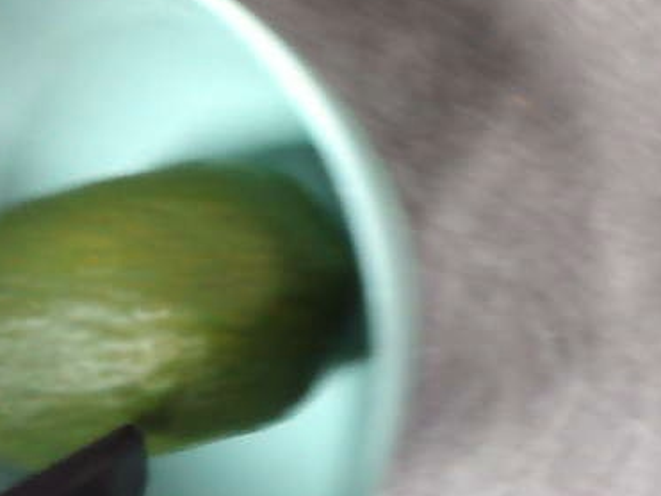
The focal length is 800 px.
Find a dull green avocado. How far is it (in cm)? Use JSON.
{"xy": [171, 302], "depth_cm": 11.8}
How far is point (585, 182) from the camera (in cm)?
15.0
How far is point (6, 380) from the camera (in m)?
0.120
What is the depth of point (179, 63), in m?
0.144
